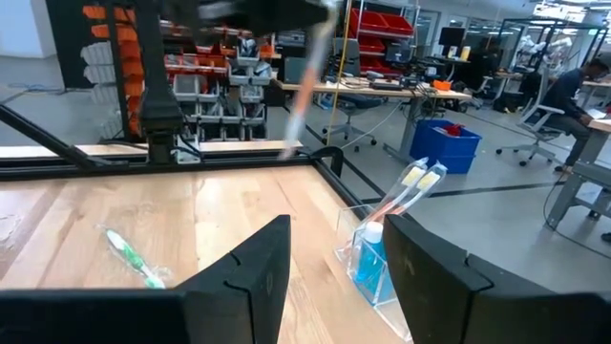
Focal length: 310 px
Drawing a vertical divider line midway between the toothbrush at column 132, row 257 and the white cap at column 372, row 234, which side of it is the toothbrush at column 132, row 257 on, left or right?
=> Left.
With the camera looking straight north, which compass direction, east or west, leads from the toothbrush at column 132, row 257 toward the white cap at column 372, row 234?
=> East.
